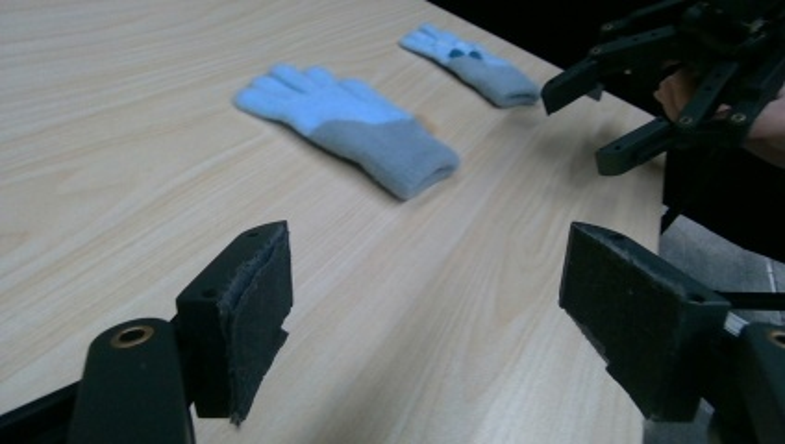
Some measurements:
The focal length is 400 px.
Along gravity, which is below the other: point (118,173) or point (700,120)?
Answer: Of point (118,173) and point (700,120), point (118,173) is lower.
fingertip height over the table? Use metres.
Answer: The tool tip's height over the table is 0.061 metres.
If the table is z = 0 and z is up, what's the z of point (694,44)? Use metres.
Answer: Relative to the table, the height of point (694,44) is 0.094 metres.
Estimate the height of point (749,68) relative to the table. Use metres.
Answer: Relative to the table, the height of point (749,68) is 0.098 metres.
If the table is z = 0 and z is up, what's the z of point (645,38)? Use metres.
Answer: Measured up from the table, point (645,38) is at 0.086 metres.
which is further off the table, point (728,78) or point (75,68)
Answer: The one that's higher is point (728,78).
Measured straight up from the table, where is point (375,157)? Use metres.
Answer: Measured up from the table, point (375,157) is at 0.016 metres.
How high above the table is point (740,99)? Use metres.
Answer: Relative to the table, the height of point (740,99) is 0.086 metres.
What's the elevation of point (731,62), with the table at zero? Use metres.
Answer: Point (731,62) is 0.097 metres above the table.
